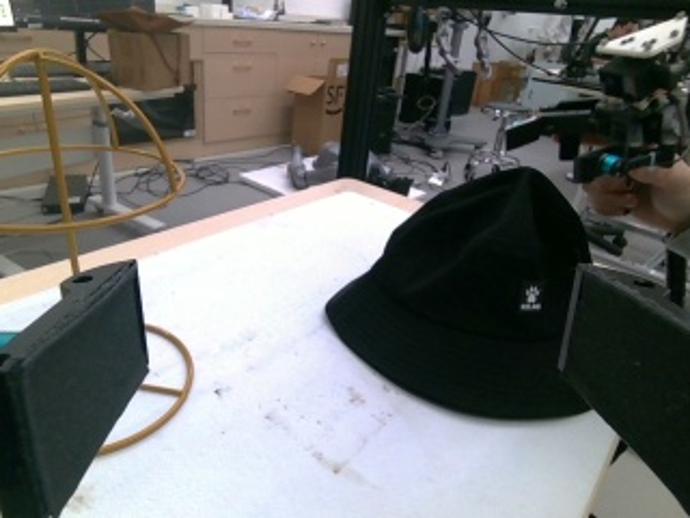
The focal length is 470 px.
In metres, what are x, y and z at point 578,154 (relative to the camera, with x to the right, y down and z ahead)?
(0.230, -0.104, 0.481)

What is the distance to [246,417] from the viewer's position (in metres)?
0.369

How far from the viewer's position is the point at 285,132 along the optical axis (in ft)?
11.335

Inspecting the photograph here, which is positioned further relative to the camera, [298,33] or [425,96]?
[425,96]

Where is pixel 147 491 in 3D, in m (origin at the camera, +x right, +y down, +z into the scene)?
(-0.132, 0.155, 0.300)

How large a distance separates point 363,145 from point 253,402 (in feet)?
6.478

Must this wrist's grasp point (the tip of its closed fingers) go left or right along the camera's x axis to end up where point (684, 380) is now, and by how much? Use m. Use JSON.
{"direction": "right", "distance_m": 0.050}

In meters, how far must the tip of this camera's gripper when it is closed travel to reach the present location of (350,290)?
0.410

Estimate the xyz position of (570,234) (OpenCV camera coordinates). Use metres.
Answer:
(0.204, -0.023, 0.443)

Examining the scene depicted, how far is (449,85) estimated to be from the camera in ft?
12.361

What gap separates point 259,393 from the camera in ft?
1.287

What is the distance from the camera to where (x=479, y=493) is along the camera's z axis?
0.338 meters

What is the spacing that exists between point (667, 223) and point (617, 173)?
0.094 meters

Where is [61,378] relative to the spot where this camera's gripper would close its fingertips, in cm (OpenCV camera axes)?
(-4.3, 1.1, -4.7)

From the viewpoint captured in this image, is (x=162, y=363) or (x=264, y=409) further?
(x=162, y=363)

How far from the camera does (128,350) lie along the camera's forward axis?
8.7 centimetres

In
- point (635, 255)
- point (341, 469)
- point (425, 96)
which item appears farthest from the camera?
point (425, 96)

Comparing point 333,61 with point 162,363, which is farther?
point 333,61

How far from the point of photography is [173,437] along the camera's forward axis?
342 mm

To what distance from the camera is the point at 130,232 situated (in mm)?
2028

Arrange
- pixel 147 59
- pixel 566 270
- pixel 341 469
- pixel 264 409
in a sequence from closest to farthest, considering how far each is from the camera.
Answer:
1. pixel 341 469
2. pixel 264 409
3. pixel 566 270
4. pixel 147 59

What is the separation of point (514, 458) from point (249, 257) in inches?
14.87

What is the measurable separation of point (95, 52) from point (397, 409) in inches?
82.44

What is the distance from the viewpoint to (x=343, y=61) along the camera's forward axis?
127.68 inches

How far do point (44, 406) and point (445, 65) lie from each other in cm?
415.8

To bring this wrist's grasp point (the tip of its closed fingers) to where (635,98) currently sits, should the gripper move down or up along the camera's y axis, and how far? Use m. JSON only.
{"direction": "up", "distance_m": 0.145}

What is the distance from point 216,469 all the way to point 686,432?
1.027ft
